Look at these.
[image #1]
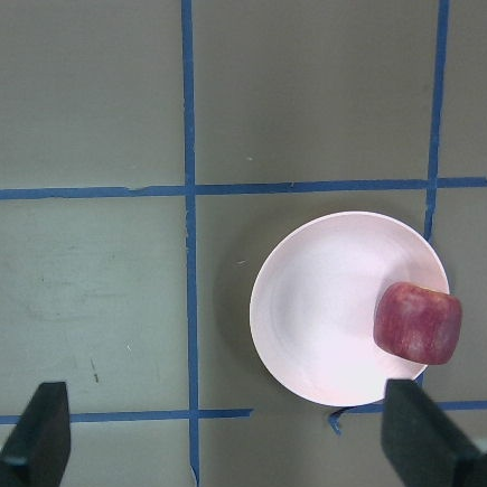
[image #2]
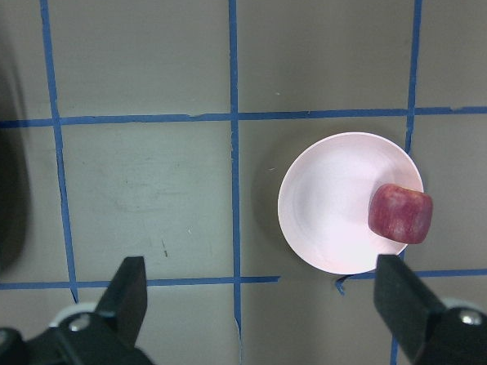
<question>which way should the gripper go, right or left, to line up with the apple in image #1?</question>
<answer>right</answer>
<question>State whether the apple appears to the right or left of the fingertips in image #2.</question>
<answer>right</answer>
